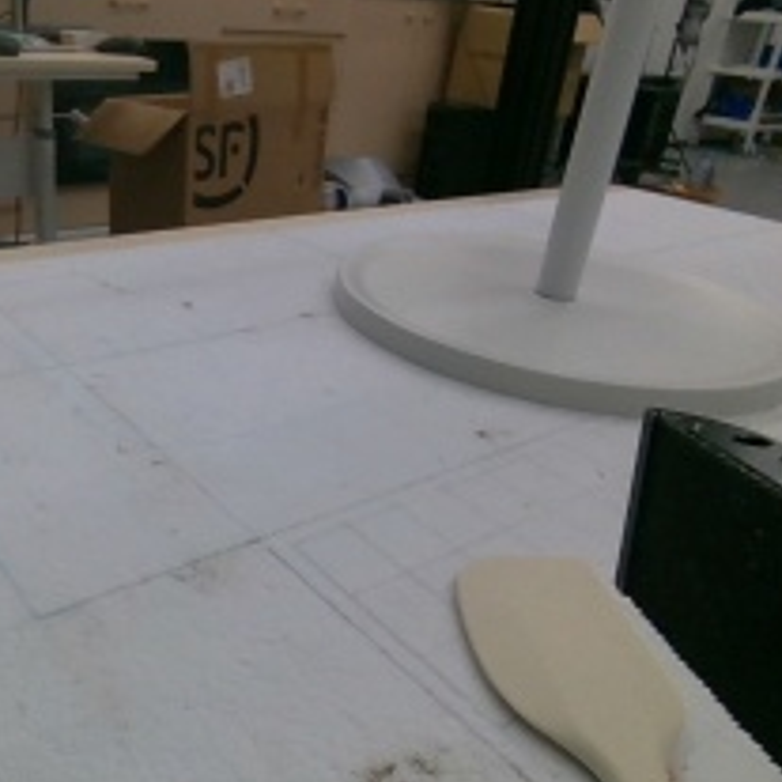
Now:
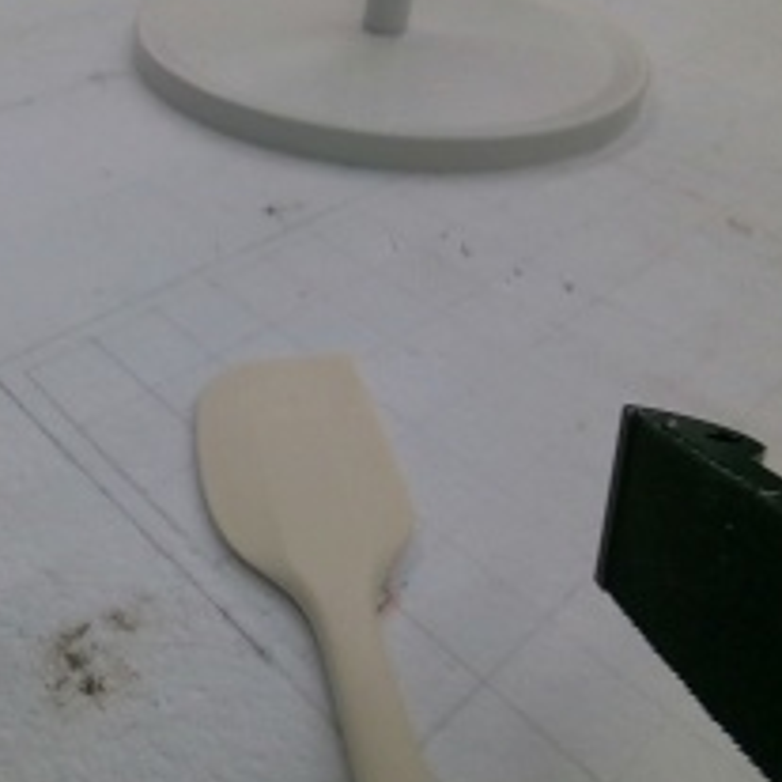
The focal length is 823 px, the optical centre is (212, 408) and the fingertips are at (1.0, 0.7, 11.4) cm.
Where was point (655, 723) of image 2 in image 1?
out of view
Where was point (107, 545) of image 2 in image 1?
[397, 699]
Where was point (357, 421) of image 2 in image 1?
[605, 615]
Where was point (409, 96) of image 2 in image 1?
[590, 350]
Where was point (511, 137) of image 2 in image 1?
[694, 392]
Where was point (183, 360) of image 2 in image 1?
[432, 550]
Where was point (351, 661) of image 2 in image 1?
out of view
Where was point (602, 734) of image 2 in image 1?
out of view
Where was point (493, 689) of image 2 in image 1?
out of view
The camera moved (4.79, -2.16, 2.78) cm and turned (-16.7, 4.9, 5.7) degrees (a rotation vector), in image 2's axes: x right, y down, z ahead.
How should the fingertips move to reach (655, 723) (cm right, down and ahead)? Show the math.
Same point in image 1: out of view, so can't triangulate
Depth by eye ≈ 13.7 cm
Right of the camera = (x - centre x) × depth / focal length = (655 - 212) × 13.7 / 823 = 7.4 cm
Down from the camera = (y - centre y) × depth / focal length = (723 - 408) × 13.7 / 823 = 5.2 cm
Offset = (right, down, depth) - fingertips = (7.4, 5.2, 13.7) - (1.0, 0.7, 11.4) = (6.4, 4.5, 2.3) cm
Would closing now pinch that exact spot? no
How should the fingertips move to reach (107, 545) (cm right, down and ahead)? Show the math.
Same point in image 1: (397, 699)
Lens distortion: small
With the camera's turn undone = (397, 699) rotated by (16.7, -4.9, -5.7) degrees = (331, 431)
Shift in x = 331 - 107 = 224 px
Pixels from centre = 331 - 212 = 119 px
Depth = (focal length × move right - pixels from centre × move ahead) / shift = (823 × 4.79 - 119 × 2.78) / 224 = (3942.17 - 330.82) / 224 = 3611.35 / 224 = 16.1 cm
Right of the camera = (x - centre x) × depth / focal length = (107 - 212) × 16.1 / 823 = -2.1 cm
Down from the camera = (y - centre y) × depth / focal length = (545 - 408) × 16.1 / 823 = 2.7 cm
Offset = (right, down, depth) - fingertips = (-2.1, 2.7, 16.1) - (1.0, 0.7, 11.4) = (-3.1, 2.0, 4.7) cm
Would closing now pinch that exact spot? no
